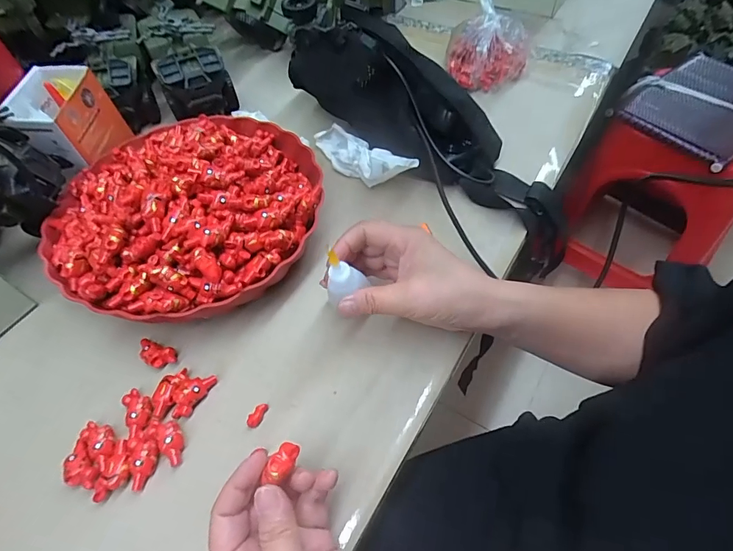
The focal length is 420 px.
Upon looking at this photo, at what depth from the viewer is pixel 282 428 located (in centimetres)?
30.8

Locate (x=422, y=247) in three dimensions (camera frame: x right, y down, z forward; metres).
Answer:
(0.040, -0.020, 0.305)

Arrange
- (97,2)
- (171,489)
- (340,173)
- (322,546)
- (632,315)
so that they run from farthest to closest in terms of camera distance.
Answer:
(97,2)
(340,173)
(632,315)
(171,489)
(322,546)

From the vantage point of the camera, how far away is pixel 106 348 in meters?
0.357

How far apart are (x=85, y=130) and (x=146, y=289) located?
0.716 feet

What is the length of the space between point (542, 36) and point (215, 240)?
1.908 feet

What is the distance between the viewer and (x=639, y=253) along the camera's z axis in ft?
4.886

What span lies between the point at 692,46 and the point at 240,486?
152.1cm

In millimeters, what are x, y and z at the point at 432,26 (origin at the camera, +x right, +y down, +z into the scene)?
(104, -395, 671)

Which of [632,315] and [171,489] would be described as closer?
[171,489]

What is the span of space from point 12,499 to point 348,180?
1.250 ft

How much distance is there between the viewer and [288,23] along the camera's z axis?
57.3 centimetres

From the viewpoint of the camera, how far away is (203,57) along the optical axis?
1.615ft

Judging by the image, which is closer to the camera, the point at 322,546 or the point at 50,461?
the point at 322,546

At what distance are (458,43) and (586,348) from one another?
0.428 meters

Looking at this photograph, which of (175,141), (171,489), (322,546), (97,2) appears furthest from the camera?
(97,2)

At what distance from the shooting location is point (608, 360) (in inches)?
12.92

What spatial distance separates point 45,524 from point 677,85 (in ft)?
4.075

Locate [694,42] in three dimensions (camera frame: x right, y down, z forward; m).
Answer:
(0.902, -0.641, 1.164)

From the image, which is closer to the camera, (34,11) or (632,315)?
(632,315)

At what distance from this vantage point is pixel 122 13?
23.24 inches

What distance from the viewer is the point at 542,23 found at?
65.2cm

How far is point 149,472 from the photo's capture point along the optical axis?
293 mm
